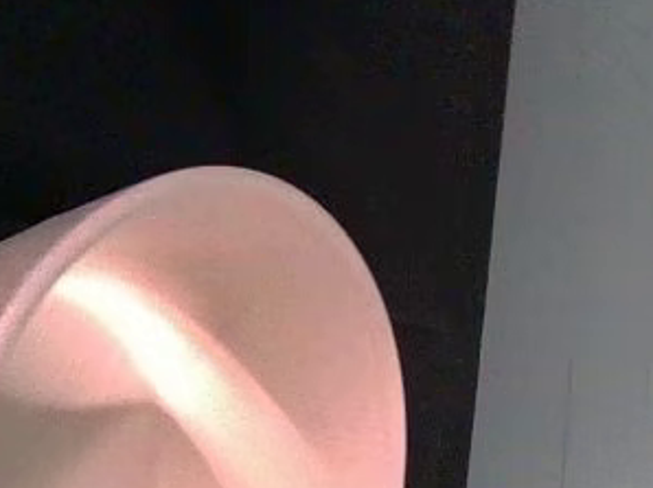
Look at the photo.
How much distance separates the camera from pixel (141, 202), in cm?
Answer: Around 15.5 centimeters.
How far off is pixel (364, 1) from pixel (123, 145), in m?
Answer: Approximately 0.143 meters.
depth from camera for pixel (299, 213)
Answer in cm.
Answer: Maybe 19.2 centimeters.
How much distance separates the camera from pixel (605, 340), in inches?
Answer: That's 27.4 inches.
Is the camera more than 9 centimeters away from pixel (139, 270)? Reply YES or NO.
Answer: YES
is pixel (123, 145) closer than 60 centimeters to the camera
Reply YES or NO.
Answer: YES
